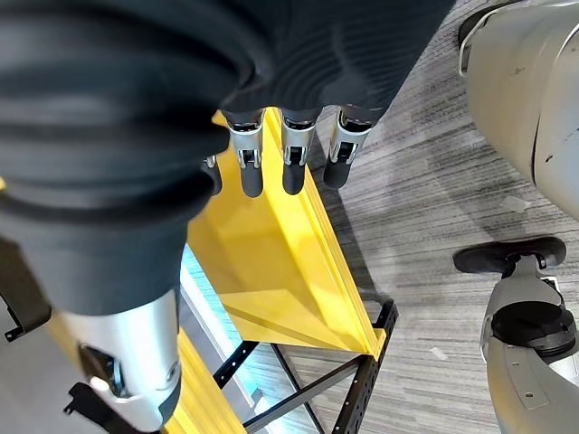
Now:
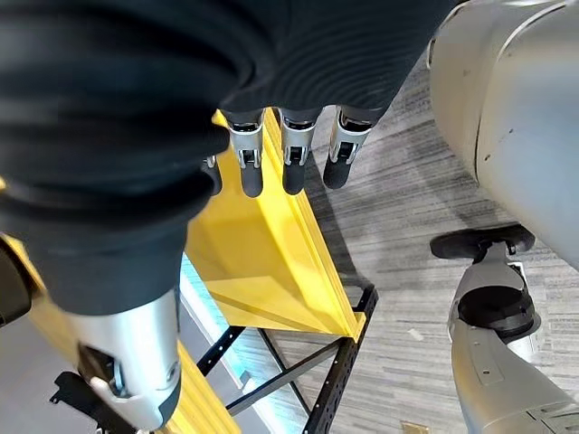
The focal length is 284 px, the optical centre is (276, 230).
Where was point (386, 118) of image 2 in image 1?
[405, 129]
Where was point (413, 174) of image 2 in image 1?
[435, 186]
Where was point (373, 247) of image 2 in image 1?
[392, 260]
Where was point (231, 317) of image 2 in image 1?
[244, 332]
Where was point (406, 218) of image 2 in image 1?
[427, 230]
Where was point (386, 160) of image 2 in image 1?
[406, 171]
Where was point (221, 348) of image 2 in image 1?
[234, 364]
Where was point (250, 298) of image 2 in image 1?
[264, 312]
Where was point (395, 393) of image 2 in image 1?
[417, 416]
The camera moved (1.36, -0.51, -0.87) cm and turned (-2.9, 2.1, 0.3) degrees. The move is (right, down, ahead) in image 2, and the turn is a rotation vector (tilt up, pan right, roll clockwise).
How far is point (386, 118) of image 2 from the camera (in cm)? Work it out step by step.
Match in image 1: (405, 129)
Lens distortion: small
With the camera's turn undone = (405, 129) rotated by (2.9, -2.1, -0.3) degrees = (394, 114)
Parallax in x = 394 - 386 = 8 px, too small to triangulate
Depth: about 57.5 cm
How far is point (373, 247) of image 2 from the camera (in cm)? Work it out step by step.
Match in image 1: (392, 260)
Lens distortion: small
With the camera's turn undone = (392, 260) rotated by (2.9, -2.1, -0.3) degrees = (380, 245)
Parallax in x = 380 - 373 = 7 px, too small to triangulate
Depth: about 72.6 cm
